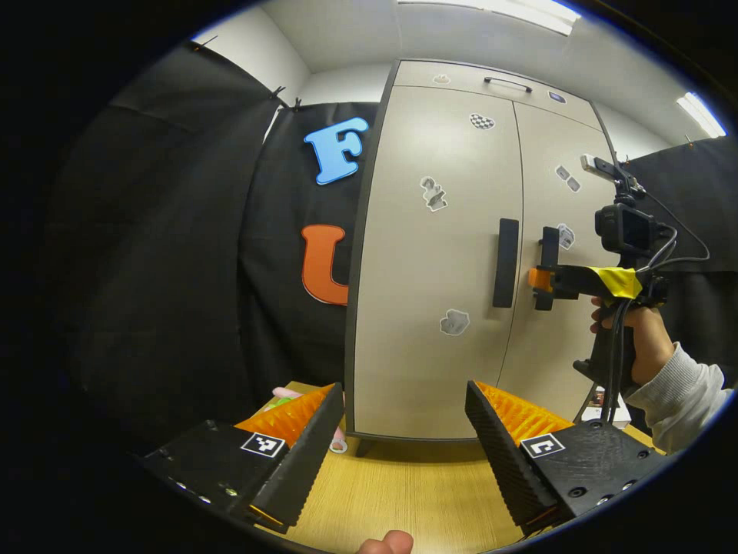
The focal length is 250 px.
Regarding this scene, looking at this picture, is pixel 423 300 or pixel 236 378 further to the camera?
pixel 236 378

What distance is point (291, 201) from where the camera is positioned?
2.524ft

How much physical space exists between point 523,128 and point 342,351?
0.816 m

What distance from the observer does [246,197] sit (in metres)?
0.721

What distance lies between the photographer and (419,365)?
1.156ft

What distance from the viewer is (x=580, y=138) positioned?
276 millimetres

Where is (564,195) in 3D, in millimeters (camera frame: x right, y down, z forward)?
(323, -164, 297)

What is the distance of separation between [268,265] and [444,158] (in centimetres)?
63.6

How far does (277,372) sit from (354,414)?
19.47 inches

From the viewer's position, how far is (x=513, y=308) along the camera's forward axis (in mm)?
324

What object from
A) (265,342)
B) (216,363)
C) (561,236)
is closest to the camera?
(561,236)

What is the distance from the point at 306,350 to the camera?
2.526 feet

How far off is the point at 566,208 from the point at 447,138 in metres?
0.242

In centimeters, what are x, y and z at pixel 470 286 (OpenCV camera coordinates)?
(14.6, 1.6, 33.4)

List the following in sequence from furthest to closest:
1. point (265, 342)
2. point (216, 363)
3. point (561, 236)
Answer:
point (265, 342) > point (216, 363) > point (561, 236)

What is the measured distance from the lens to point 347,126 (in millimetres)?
760

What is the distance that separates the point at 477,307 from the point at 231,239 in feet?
2.361

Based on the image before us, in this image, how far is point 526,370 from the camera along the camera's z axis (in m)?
0.323

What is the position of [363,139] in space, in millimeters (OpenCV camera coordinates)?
(-43, -554, 756)

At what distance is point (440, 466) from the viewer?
0.367m

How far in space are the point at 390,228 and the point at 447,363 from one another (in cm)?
24.9

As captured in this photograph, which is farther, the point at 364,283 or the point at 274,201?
the point at 274,201
